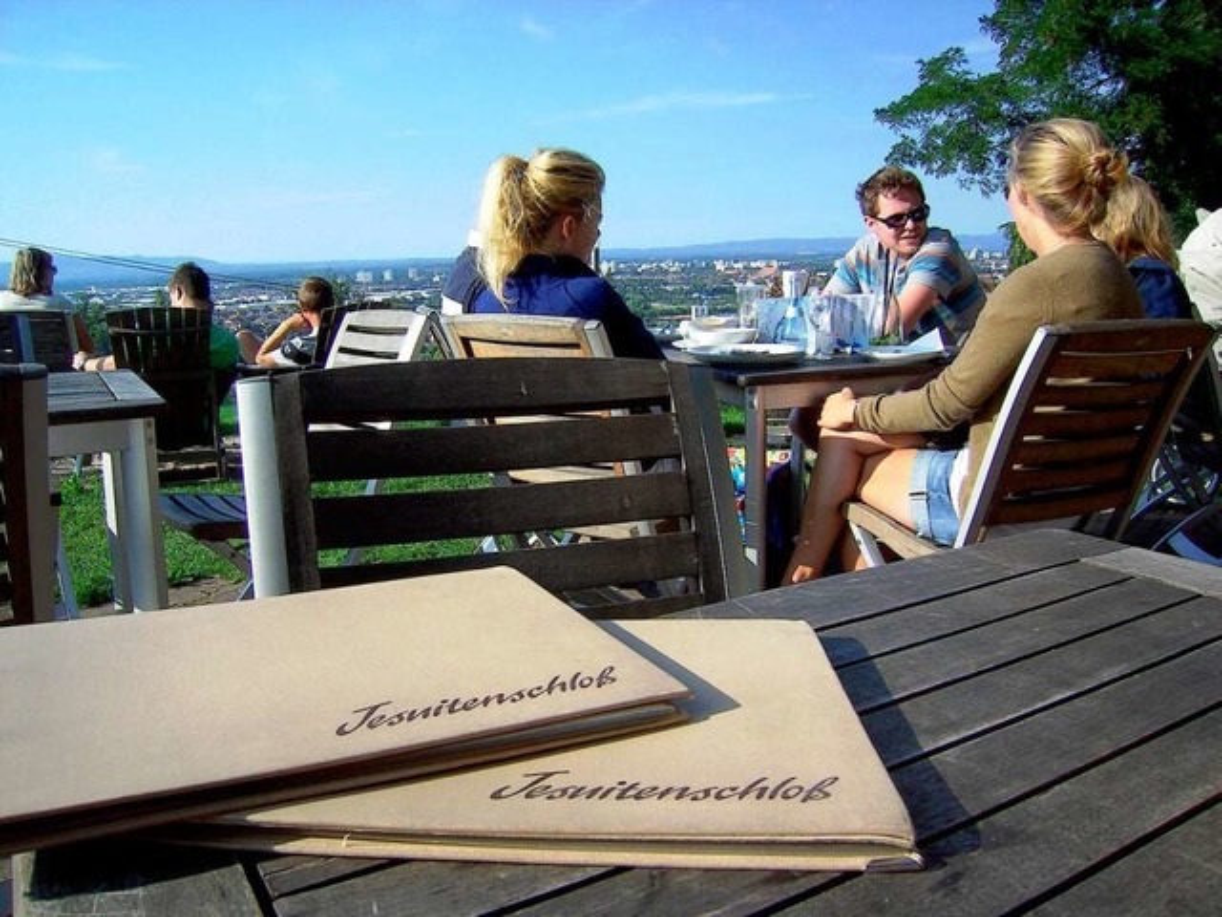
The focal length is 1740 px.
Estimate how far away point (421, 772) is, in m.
1.794
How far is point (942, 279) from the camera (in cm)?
504.1
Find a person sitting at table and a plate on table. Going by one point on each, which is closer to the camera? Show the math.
Person sitting at table: at (986, 360), depth ≈ 329.9 cm
Plate on table: at (747, 354), depth ≈ 373.3 cm
Comparison: 329.9 < 373.3
Closer to the camera: person sitting at table
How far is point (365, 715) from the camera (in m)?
1.809
